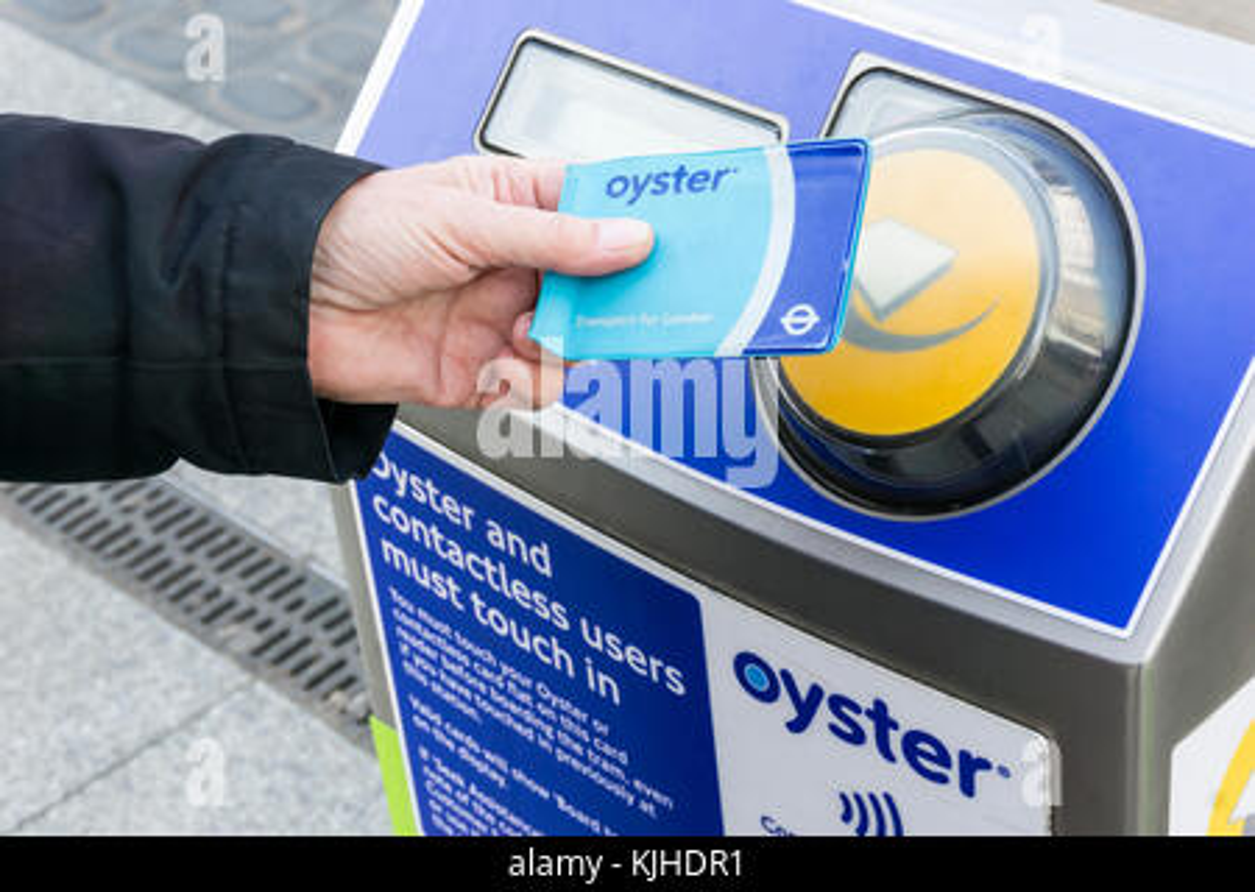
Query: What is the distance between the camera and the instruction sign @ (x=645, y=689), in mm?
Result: 914 millimetres.
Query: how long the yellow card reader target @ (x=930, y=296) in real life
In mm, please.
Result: 96 millimetres.
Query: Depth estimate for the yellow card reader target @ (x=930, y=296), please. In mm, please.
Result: 791 millimetres.
